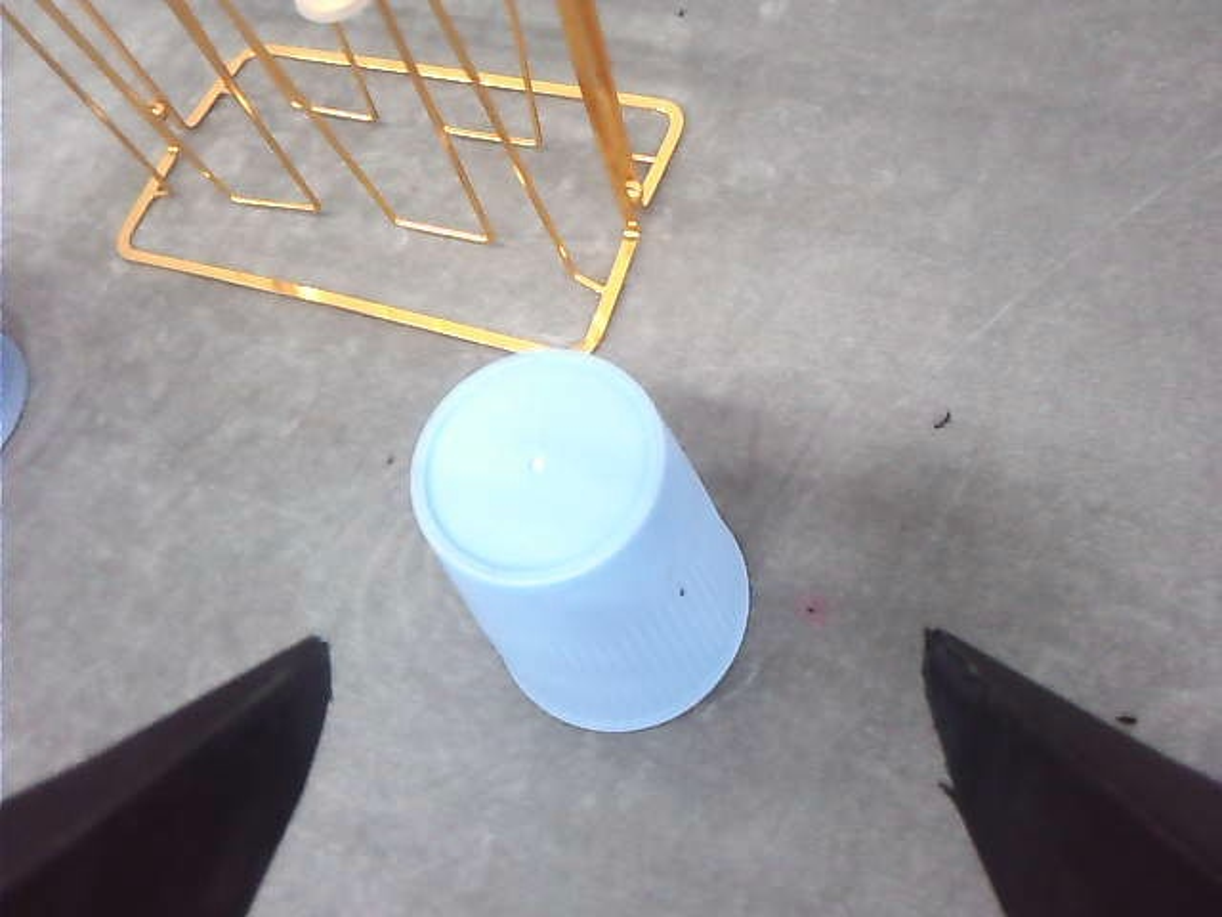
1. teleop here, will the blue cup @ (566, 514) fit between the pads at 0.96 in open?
no
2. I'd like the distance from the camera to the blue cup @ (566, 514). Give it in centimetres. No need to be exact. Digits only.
18
